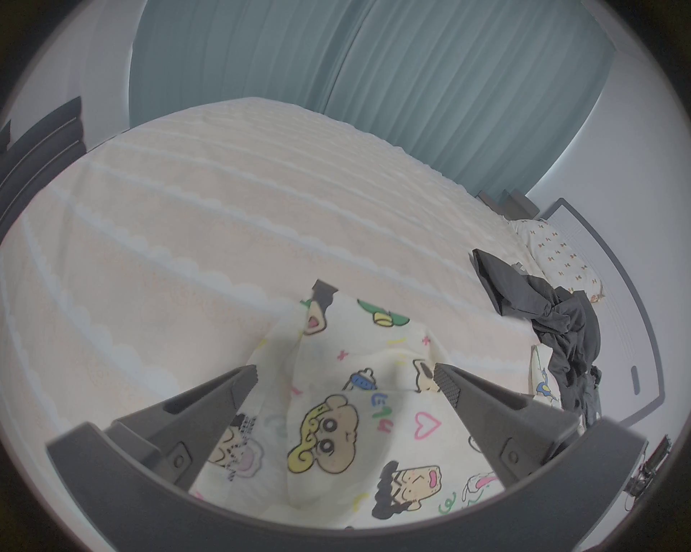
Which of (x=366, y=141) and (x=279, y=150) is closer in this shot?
(x=279, y=150)

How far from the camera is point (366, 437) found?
85 mm

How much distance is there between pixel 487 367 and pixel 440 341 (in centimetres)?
8.0

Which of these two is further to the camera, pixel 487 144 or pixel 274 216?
pixel 487 144

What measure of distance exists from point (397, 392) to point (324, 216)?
0.610 feet

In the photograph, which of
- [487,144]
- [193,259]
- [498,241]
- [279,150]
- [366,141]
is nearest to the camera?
[193,259]

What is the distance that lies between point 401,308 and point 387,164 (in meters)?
0.462

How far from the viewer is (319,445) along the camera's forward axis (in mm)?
77

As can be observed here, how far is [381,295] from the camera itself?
170 millimetres

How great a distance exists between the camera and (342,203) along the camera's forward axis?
24.2cm

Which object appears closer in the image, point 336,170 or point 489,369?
point 489,369

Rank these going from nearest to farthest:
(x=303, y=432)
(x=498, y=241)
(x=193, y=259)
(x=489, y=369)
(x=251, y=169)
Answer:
(x=303, y=432), (x=193, y=259), (x=489, y=369), (x=251, y=169), (x=498, y=241)

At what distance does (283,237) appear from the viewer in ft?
0.547

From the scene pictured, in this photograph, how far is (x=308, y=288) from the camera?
14.5cm

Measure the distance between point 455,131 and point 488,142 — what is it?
0.894 feet

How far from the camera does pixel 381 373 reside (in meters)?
0.115

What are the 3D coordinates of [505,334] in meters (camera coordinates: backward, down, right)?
(-0.216, 0.087, 0.238)

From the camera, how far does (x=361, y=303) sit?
139mm

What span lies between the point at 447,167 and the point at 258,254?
1.411 meters

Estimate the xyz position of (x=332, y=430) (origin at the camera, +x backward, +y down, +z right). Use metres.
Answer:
(-0.084, 0.085, -0.006)

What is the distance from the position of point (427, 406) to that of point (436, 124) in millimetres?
1360

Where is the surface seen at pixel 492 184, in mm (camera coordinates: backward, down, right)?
(-1179, -750, 1214)

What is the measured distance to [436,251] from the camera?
266mm
